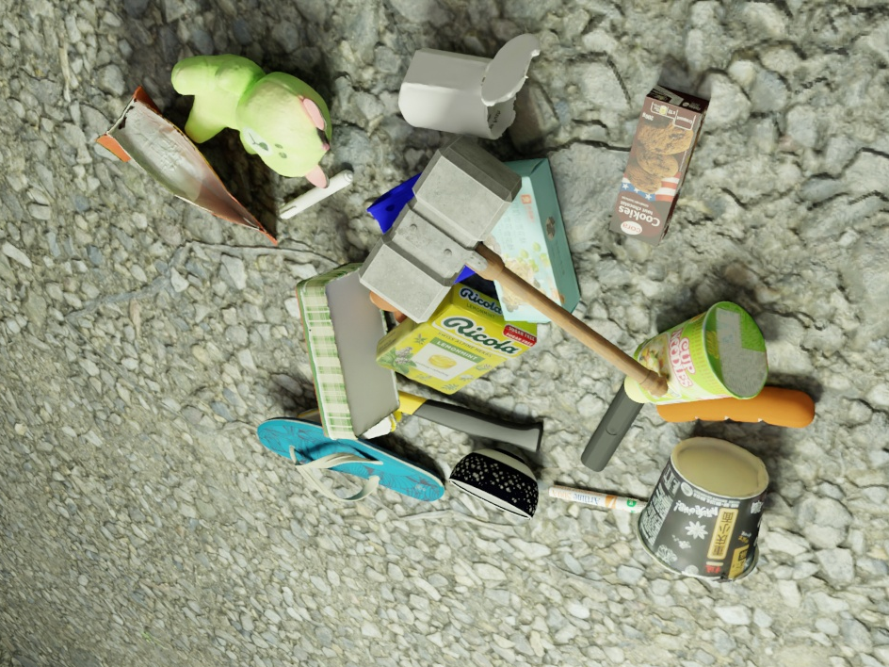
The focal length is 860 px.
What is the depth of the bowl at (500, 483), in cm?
113.1
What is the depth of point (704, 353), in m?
0.831
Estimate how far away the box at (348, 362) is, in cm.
107.4
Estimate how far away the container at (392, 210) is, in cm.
93.7
